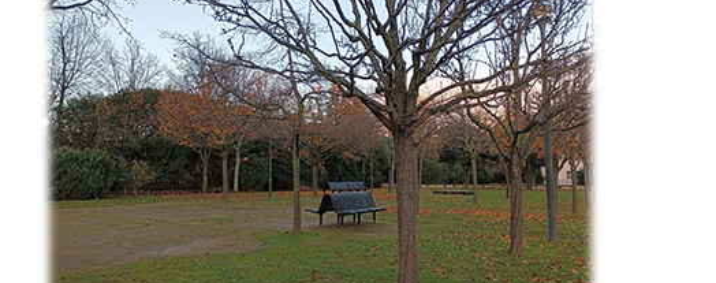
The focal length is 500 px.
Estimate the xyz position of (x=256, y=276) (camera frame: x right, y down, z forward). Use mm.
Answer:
(-1172, 1560, 5706)

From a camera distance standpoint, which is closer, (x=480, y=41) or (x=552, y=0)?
(x=480, y=41)

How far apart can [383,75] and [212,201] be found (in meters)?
18.0

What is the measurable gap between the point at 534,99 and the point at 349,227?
4.71m

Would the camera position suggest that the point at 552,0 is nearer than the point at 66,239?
Yes

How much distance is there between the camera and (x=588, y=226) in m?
11.3

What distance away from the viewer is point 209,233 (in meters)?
10.0

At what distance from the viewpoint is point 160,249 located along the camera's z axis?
7929 mm

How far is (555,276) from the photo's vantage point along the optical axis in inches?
230

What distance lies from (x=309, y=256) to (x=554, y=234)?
4336mm

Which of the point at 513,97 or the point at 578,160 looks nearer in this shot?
the point at 513,97

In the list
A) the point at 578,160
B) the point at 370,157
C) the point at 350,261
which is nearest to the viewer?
the point at 350,261

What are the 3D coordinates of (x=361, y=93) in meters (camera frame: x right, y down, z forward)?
(0.03, -0.41, 4.29)

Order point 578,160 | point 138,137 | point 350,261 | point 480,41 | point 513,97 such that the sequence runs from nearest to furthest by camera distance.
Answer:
point 480,41 → point 350,261 → point 513,97 → point 578,160 → point 138,137

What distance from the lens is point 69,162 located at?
64.3 ft

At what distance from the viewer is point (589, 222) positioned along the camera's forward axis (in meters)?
12.1

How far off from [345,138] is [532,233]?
14.5m

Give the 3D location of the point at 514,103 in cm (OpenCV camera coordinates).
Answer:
(237, -58, 785)

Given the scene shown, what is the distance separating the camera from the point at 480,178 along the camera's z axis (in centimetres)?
4348

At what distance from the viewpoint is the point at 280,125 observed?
2340 centimetres

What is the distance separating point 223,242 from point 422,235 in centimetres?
369

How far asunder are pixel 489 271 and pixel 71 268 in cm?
529

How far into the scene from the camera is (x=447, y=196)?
26.3m
